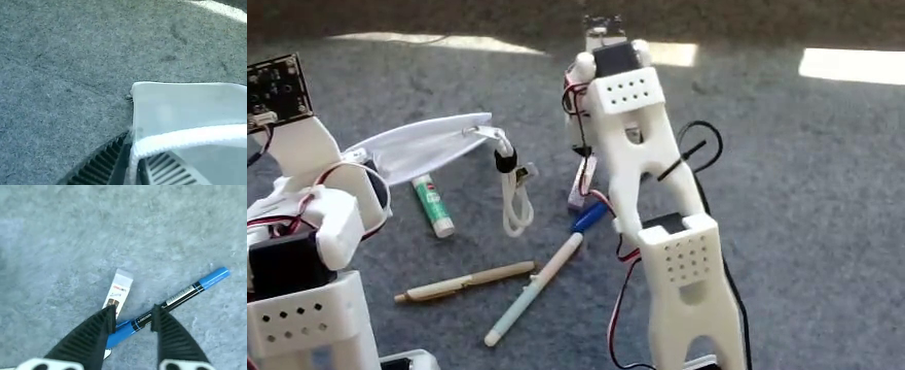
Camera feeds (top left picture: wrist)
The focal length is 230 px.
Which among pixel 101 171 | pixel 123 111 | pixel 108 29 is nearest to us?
pixel 101 171

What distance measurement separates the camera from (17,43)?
0.32 metres

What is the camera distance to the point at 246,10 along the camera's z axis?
0.34 metres

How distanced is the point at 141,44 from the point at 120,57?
3.5cm

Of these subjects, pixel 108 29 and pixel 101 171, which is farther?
pixel 108 29

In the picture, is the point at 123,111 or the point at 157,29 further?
the point at 157,29

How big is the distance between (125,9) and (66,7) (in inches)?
3.27

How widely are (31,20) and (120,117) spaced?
182 mm

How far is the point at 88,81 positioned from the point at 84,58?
0.03m

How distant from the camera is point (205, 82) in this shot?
11.73 inches

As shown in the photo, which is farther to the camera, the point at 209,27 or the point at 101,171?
the point at 209,27

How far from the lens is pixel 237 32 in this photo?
1.068 ft

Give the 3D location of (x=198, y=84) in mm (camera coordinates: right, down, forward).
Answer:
(97, -10, 295)

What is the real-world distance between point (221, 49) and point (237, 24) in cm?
5.1

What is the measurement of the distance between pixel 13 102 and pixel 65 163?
0.10m

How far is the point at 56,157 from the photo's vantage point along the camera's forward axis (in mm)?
266

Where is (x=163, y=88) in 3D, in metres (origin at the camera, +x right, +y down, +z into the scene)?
(0.050, -0.006, 0.287)

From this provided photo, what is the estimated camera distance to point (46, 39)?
320mm

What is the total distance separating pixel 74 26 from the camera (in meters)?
0.33

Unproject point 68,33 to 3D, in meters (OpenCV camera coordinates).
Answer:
(-0.073, -0.080, 0.324)

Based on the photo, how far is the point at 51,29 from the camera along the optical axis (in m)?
0.33

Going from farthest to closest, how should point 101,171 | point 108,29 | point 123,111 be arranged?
point 108,29
point 123,111
point 101,171

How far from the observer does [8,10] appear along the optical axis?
1.104 feet
